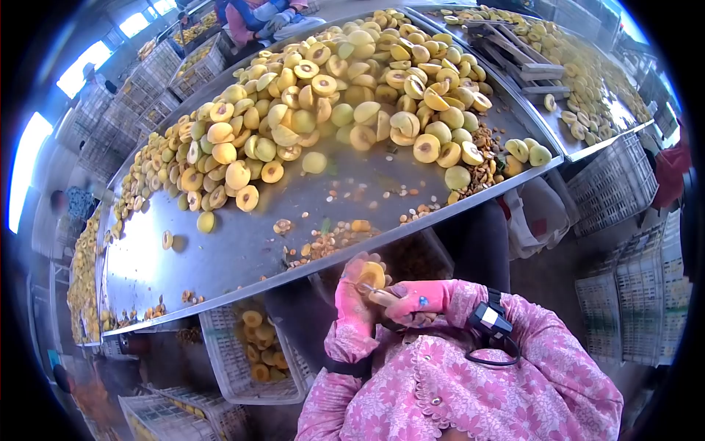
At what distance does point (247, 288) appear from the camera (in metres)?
0.443

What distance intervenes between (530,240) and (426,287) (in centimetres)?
40.7

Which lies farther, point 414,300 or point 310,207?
point 310,207

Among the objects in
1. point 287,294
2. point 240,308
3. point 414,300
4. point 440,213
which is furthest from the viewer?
point 240,308

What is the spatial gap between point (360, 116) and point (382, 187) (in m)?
0.195

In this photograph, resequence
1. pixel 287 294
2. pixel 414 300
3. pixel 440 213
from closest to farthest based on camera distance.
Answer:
pixel 414 300, pixel 440 213, pixel 287 294

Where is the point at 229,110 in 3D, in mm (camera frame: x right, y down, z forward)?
(-341, -313, 483)

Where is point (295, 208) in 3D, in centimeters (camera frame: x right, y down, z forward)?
(-14.6, -4.5, 53.9)

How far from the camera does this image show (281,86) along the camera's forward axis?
496 mm

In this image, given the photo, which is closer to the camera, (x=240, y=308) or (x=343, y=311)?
(x=343, y=311)

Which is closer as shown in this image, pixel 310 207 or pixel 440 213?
pixel 440 213

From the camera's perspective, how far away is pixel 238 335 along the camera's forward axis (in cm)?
71.9

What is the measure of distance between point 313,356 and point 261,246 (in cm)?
29.1

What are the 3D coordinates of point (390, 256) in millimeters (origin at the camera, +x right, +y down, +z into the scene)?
(99, 84, 632)

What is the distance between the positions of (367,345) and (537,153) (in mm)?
583

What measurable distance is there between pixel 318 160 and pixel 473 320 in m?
0.490

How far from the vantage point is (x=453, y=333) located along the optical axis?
1.095 feet

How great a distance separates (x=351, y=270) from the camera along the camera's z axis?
1.182ft

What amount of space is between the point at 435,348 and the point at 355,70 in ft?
2.223

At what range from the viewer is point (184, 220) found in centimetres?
62.9

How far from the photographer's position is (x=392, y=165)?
523 mm

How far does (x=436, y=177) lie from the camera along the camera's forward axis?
19.34 inches

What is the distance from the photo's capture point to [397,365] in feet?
0.877
